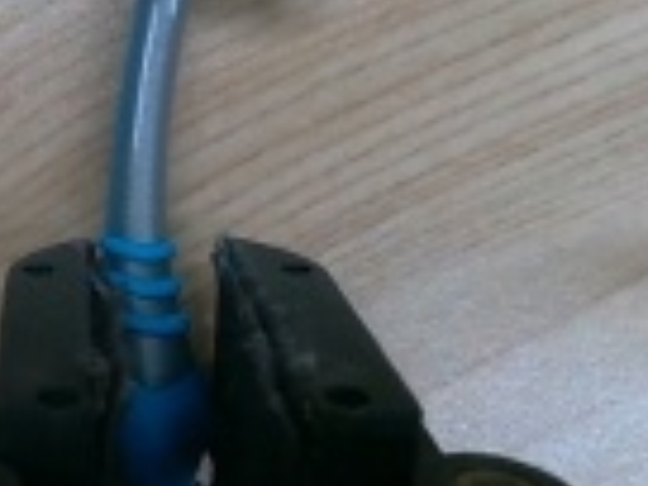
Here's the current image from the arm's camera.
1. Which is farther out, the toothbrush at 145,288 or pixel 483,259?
Pixel 483,259.
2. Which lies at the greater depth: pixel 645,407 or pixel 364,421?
Pixel 645,407.
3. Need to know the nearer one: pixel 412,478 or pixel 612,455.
Pixel 412,478.
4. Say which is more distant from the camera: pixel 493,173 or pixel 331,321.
Pixel 493,173.
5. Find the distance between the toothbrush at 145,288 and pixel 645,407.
6.2 centimetres.
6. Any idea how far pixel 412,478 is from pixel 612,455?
5.3 centimetres.
